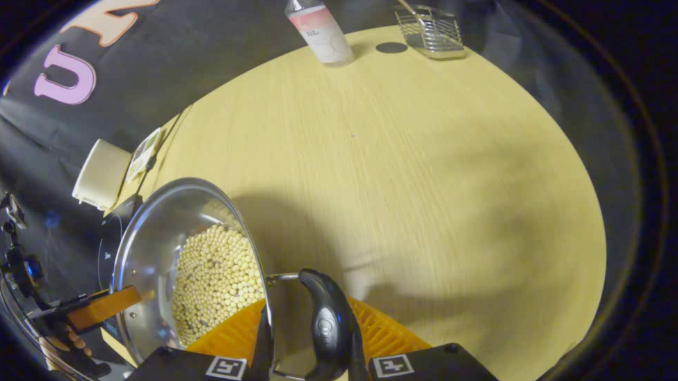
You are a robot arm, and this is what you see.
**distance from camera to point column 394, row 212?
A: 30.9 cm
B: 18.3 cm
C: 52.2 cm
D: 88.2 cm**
B

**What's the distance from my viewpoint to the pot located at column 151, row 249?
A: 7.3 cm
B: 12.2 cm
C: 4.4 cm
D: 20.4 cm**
D

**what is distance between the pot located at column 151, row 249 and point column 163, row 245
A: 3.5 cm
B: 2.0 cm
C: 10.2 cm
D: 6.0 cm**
B

